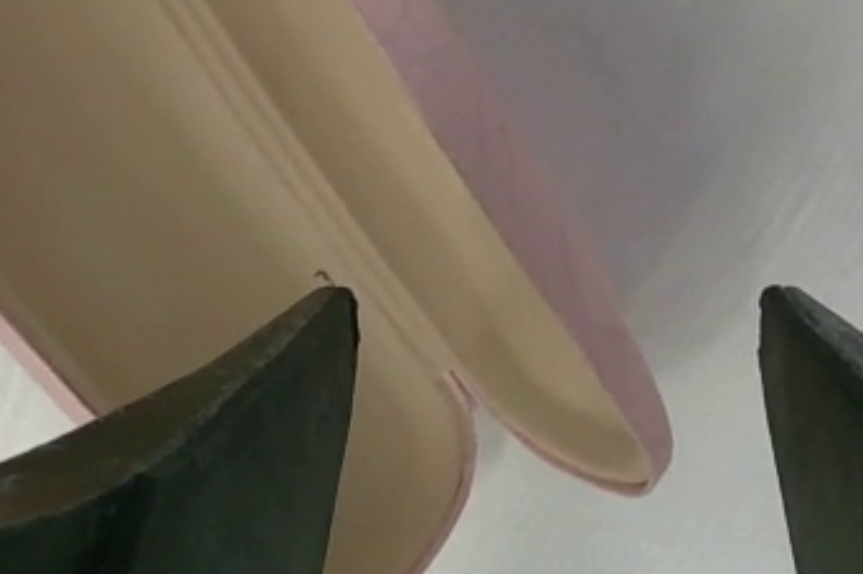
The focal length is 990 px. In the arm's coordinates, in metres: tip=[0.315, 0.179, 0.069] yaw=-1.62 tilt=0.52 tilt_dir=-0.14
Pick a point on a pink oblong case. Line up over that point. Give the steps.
Pink oblong case: at (534, 267)
Going straight down, the gripper lands at: (556, 285)
Offset right in the image ≈ -0.003 m
Offset up in the image ≈ 0.003 m
Image right, in the arm's axes = (cos(yaw), sin(yaw)) = (cos(-1.62), sin(-1.62)) = (-0.049, -0.999)
Image up, in the arm's axes = (-sin(yaw), cos(yaw)) = (0.999, -0.049)
Move = offset right × image right + offset up × image up = -0.003 × (-0.049, -0.999) + 0.003 × (0.999, -0.049) = (0.003, 0.003) m
Goal = tip + move = (0.315, 0.179) + (0.003, 0.003) = (0.318, 0.182) m
Distance to move = √(0.003² + 0.003²) = 0.004 m
Already lined up (within 0.02 m)? 0.004 < 0.02, so yes
